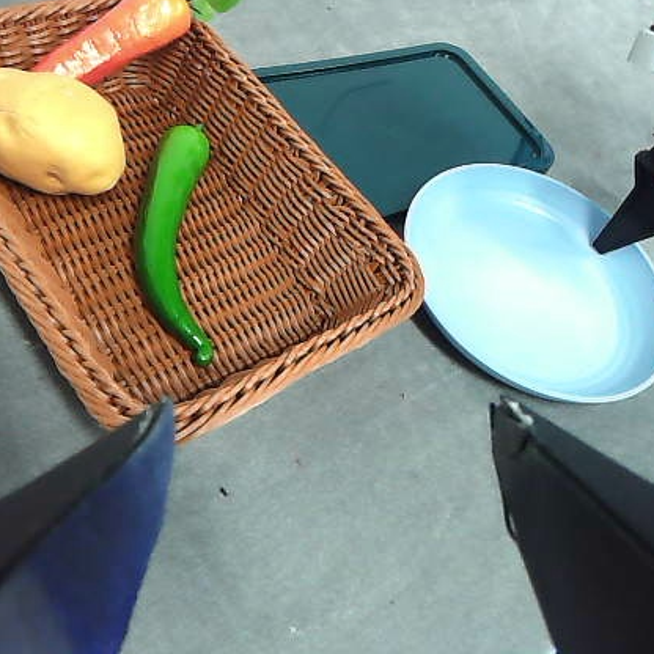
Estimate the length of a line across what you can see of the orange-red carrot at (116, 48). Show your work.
True span ~ 3.2 cm
Edge pixels: (98, 19), (126, 64)
Span in the image = sqrt((126 - 98)**2 + (64 - 19)**2) = 53 px
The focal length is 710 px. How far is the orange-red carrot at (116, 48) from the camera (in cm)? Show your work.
Depth = focal length * true span / span in the image = 710 * 3.2 / 53 = 42.9 cm
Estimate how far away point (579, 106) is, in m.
0.675
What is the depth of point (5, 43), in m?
0.436
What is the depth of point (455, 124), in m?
0.596
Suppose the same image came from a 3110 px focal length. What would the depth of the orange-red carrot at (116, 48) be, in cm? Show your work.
Depth = focal length * true span / span in the image = 3110 * 3.2 / 53 = 187.8 cm
